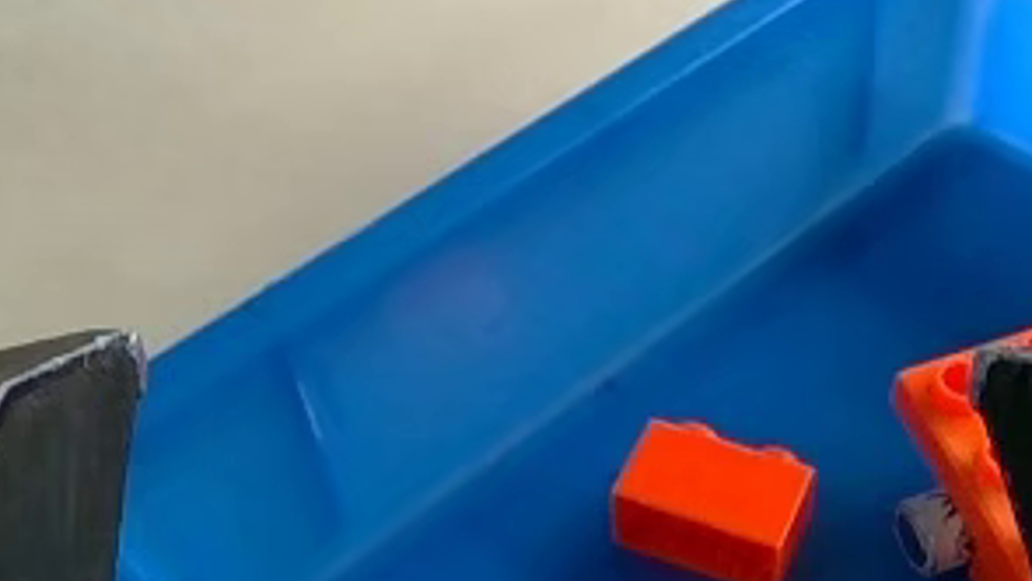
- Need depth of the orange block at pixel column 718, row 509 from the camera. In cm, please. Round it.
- About 22 centimeters.
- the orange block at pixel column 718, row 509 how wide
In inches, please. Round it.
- roughly 1 inch
